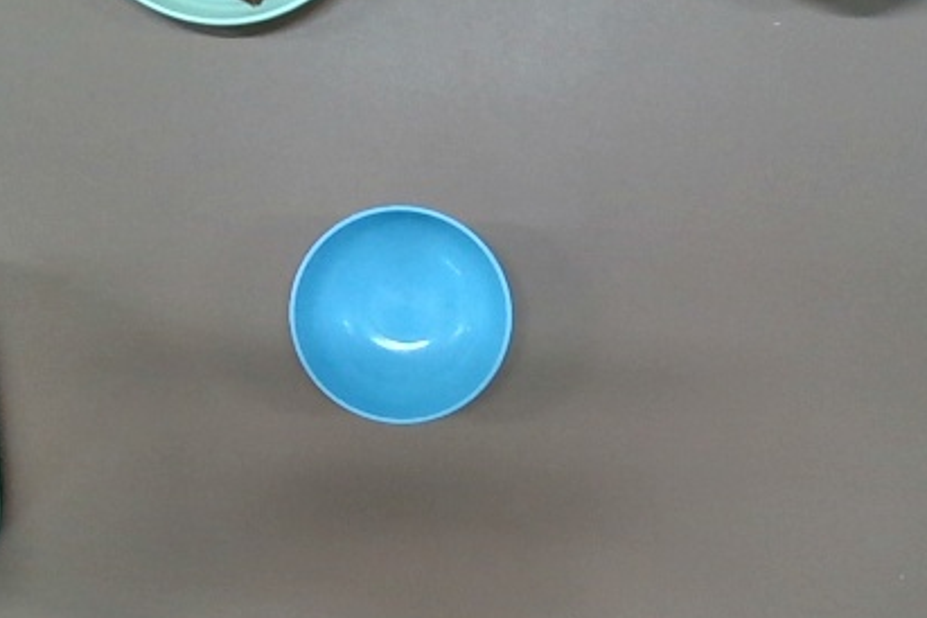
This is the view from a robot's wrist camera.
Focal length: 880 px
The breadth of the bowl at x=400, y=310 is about 5.3 in.
